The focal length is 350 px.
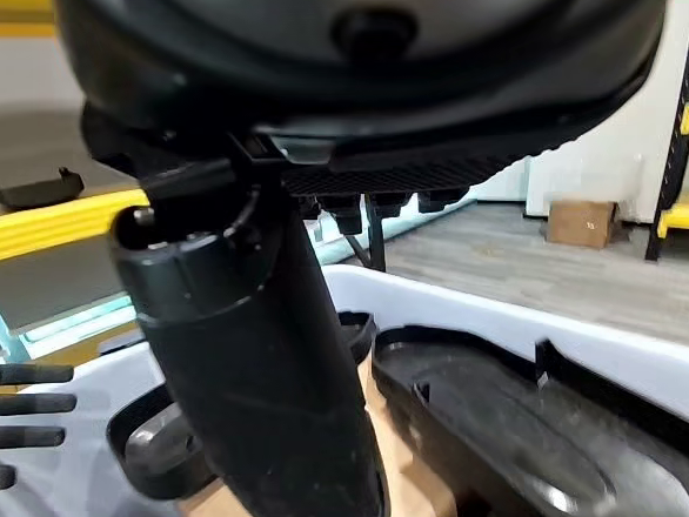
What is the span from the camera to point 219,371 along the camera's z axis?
0.217 ft

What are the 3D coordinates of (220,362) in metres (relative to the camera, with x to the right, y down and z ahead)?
(-0.023, 0.019, 0.066)

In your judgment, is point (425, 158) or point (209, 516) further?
point (209, 516)

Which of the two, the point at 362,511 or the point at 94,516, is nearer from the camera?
the point at 362,511

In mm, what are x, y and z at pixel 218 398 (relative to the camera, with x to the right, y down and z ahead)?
(-24, 27, 68)

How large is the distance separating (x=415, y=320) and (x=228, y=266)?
1.082ft

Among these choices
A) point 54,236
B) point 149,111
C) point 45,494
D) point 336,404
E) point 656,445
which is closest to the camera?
point 149,111

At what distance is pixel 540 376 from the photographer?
281 millimetres

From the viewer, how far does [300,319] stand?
6.9 centimetres

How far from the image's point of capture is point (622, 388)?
0.240 m

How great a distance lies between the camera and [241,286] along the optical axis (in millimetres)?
62

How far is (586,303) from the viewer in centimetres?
113.3

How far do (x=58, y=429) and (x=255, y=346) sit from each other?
1.061 feet

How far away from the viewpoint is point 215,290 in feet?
0.200

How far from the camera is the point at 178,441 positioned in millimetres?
297

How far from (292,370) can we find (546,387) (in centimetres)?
28.3

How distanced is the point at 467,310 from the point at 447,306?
2.1 cm

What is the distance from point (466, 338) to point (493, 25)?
1.030ft

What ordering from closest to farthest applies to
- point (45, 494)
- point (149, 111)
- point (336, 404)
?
point (149, 111)
point (336, 404)
point (45, 494)

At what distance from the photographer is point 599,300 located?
1136 millimetres

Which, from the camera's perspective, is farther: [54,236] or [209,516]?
[54,236]

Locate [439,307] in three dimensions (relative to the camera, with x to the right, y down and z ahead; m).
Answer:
(0.095, 0.049, 0.348)

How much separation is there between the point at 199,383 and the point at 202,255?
0.026 m
